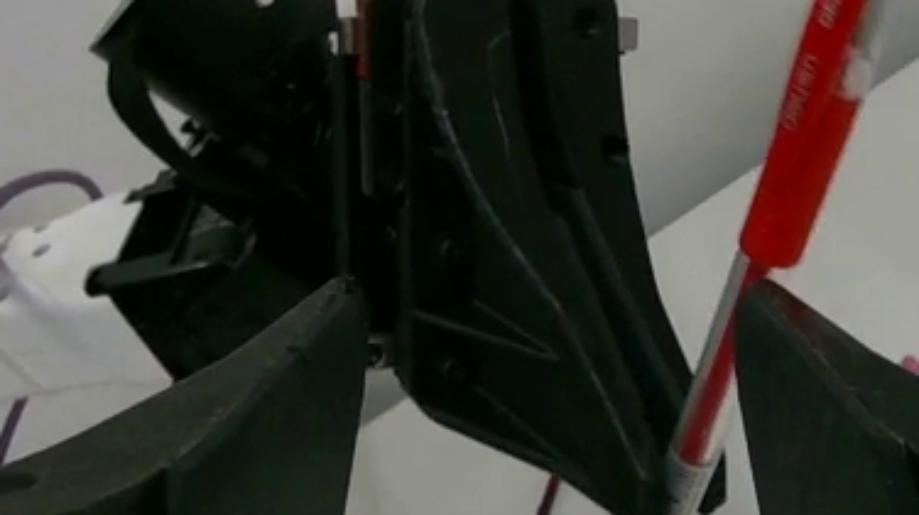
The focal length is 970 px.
sensor-to-red pen at x=832, y=67 distance: 12.1 cm
lateral move to align with the red pen at x=832, y=67: right 3.6 cm
